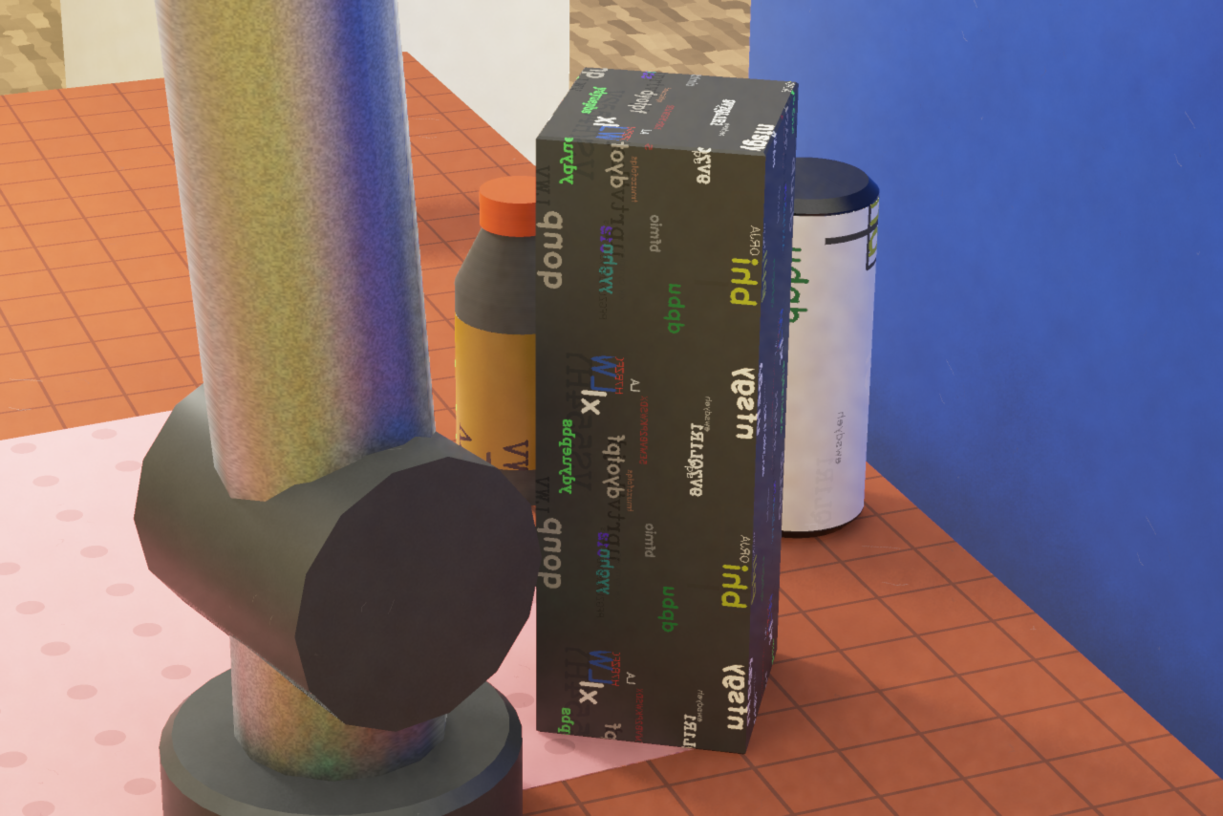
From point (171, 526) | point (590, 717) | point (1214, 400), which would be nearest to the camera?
point (171, 526)

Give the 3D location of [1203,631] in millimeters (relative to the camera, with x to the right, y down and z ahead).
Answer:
(273, 103, 1341)

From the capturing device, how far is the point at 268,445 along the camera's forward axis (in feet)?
2.66

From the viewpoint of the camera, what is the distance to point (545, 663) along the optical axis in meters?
0.94

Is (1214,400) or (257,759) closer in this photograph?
(257,759)

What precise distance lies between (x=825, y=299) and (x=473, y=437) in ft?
0.49

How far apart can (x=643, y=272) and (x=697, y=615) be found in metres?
0.12

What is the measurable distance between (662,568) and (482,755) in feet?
0.29

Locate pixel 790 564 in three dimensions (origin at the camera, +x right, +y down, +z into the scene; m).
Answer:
(0.065, 0.057, 1.063)

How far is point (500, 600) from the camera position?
0.85 metres

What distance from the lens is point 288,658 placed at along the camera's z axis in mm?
815

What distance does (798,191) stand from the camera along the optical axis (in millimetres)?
1034

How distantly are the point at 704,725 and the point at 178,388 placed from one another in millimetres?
354

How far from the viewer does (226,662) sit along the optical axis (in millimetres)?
991

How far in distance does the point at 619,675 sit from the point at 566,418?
0.09 m

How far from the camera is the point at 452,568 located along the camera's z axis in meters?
0.83

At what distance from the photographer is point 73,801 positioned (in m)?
0.91

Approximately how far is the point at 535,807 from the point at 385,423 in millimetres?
158

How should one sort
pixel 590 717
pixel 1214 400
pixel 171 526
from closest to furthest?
1. pixel 171 526
2. pixel 590 717
3. pixel 1214 400

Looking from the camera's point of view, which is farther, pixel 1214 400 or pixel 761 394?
pixel 1214 400

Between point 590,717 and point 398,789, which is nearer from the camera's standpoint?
point 398,789

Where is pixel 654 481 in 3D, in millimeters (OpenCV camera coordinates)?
(14, 23, 905)

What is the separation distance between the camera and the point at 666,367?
88.9 cm
